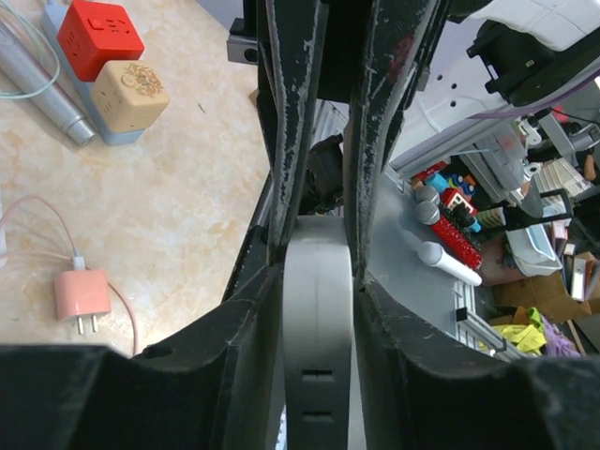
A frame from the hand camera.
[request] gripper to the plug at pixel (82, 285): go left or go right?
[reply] left
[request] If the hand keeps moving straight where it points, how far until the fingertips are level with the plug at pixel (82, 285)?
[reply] around 12 cm
